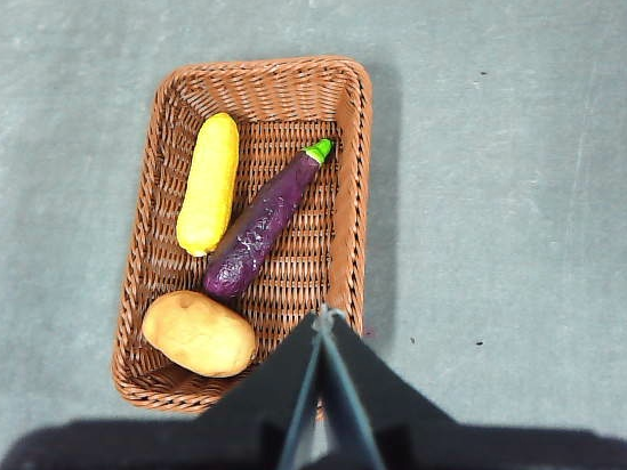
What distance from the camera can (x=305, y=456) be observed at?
101 millimetres

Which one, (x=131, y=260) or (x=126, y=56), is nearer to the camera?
(x=131, y=260)

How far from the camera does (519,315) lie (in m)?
0.42

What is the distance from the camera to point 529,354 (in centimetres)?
40.7

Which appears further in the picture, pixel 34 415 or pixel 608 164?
pixel 34 415

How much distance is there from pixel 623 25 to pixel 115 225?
50.9 centimetres

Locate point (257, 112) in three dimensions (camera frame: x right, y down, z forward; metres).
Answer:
(-0.052, -0.115, 0.481)

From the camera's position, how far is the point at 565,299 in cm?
41.2

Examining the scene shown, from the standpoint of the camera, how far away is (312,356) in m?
0.10

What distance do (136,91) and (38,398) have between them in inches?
12.28

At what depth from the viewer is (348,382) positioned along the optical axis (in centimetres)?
9.2

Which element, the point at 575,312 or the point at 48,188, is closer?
the point at 575,312

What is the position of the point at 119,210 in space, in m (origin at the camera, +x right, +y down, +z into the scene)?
(-0.190, -0.024, 0.511)

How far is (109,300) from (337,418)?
0.43 m

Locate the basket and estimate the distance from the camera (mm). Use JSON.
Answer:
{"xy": [355, 180], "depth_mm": 406}

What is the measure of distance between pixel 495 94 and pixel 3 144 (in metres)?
0.50

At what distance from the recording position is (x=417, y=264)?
44.2 centimetres

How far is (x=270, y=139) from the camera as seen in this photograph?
1.594 feet
